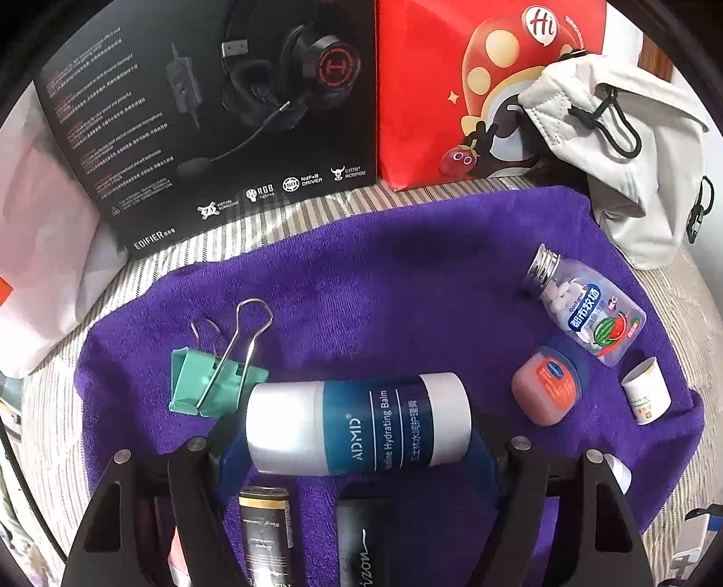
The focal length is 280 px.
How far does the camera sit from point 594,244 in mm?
138

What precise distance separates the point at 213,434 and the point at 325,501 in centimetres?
5.7

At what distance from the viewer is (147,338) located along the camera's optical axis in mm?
113

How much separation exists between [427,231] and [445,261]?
0.86 inches

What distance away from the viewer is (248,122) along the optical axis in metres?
0.135

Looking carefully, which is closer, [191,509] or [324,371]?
[191,509]

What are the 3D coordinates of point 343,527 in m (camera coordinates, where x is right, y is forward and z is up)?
(-0.007, 0.078, -0.089)

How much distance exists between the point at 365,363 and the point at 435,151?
150 millimetres

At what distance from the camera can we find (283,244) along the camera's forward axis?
0.410ft

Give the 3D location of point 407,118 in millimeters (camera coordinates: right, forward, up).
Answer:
(30, 156, 115)

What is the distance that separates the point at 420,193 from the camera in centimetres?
20.2

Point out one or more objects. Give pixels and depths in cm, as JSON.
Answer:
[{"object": "balm tube", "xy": [357, 423], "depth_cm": 8.0}]

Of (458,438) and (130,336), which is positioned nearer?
(458,438)

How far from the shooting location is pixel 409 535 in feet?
0.271

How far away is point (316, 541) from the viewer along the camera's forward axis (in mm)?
82

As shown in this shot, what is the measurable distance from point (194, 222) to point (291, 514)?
195 mm

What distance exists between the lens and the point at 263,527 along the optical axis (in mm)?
78

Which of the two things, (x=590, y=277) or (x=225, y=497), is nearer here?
(x=225, y=497)
